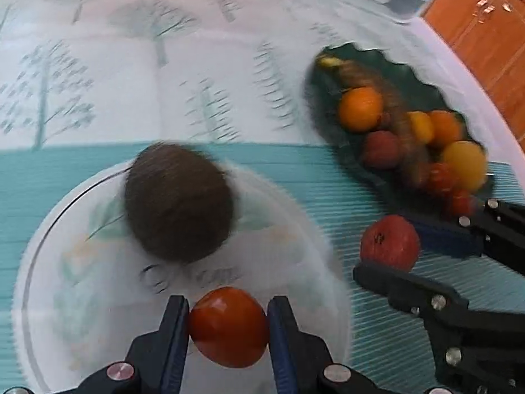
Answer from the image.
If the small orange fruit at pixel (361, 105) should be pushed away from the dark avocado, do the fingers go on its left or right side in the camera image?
left
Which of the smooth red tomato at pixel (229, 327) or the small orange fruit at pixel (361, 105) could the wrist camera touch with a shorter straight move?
the smooth red tomato
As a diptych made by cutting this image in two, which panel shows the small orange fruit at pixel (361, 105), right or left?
right
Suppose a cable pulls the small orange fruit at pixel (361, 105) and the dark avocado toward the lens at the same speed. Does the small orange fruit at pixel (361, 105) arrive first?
no
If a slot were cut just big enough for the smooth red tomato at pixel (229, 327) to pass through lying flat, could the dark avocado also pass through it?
no
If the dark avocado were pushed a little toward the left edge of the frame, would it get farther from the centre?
yes
